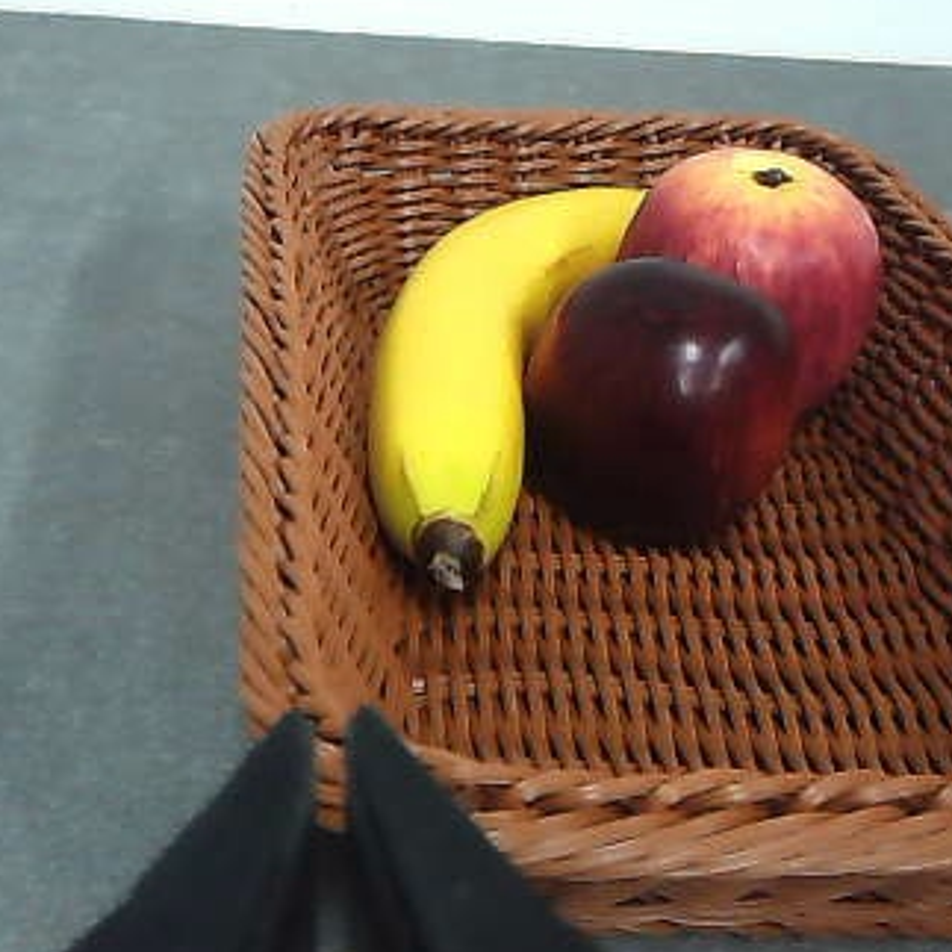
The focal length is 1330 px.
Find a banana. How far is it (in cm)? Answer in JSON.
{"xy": [464, 366], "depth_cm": 31.6}
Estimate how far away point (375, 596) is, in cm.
28.6
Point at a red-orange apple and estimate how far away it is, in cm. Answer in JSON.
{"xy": [758, 237], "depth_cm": 33.5}
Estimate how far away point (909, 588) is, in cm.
31.9
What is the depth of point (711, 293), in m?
0.307
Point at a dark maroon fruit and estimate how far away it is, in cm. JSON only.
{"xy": [658, 390], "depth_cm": 29.8}
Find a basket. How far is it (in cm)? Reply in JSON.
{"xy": [753, 823], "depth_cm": 19.4}
